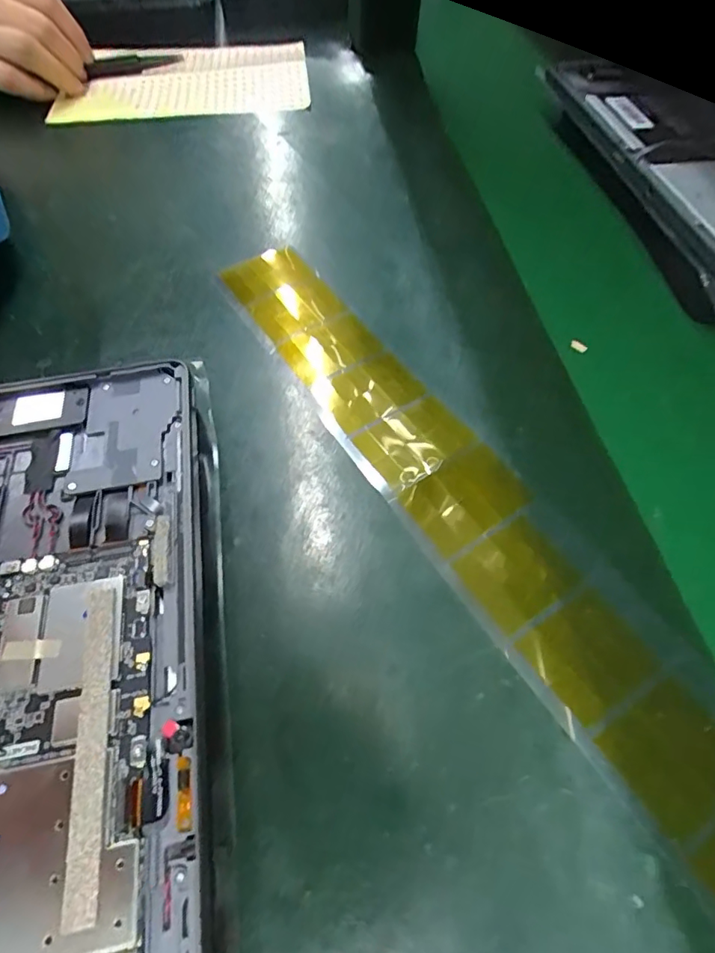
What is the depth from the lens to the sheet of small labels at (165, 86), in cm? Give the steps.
Opposite edges: (51, 106), (309, 89)
True size across the line of sight ≈ 20.6 cm
Apparent size = √((309 − 51)² + (106 − 89)²) = 259 px
Focal length ≈ 510 px
Distance = focal length × true size ÷ apparent size = 510 × 20.6 ÷ 259 = 40.6 cm
